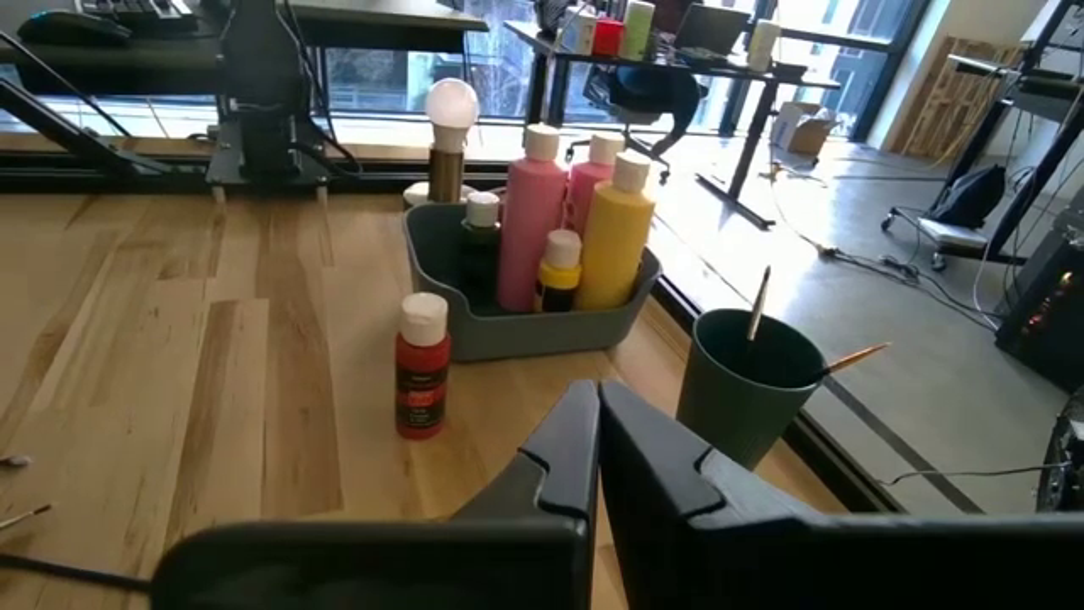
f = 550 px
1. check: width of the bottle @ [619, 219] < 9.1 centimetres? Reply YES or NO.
YES.
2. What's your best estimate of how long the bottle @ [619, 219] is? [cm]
12.9
